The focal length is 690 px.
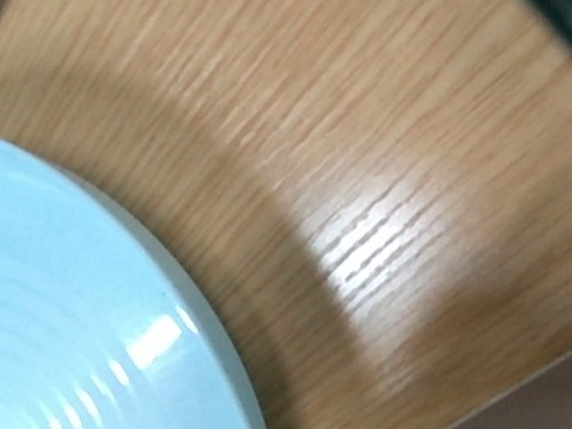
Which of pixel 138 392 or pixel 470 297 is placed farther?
pixel 138 392

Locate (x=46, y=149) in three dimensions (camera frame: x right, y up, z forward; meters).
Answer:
(-0.064, 0.017, 0.188)

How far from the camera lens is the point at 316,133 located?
0.145m

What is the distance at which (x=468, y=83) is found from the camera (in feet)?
0.414

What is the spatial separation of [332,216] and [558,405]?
7.96 inches

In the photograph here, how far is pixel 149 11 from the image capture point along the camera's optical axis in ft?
0.526

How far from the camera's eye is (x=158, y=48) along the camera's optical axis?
0.161 meters

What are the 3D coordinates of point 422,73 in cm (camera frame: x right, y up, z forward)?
(2.6, 2.7, 13.0)

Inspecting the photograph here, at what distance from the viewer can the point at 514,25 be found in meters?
0.120

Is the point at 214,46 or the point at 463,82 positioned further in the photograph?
the point at 214,46

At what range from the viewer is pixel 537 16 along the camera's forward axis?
118 mm

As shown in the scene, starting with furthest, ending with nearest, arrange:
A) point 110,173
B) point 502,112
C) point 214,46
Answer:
point 110,173, point 214,46, point 502,112

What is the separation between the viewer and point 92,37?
0.171m

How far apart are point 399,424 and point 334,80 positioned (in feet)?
0.251

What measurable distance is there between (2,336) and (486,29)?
13.8 cm

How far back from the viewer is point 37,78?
0.601 ft

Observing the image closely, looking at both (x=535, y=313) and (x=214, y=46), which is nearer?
(x=535, y=313)

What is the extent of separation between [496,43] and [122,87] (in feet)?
0.296

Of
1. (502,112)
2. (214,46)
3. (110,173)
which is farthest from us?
(110,173)

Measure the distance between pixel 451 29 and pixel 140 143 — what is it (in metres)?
0.081

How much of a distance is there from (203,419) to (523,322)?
0.075 m

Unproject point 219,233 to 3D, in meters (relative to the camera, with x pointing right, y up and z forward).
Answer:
(-0.016, -0.005, 0.163)

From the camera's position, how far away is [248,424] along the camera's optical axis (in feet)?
0.465
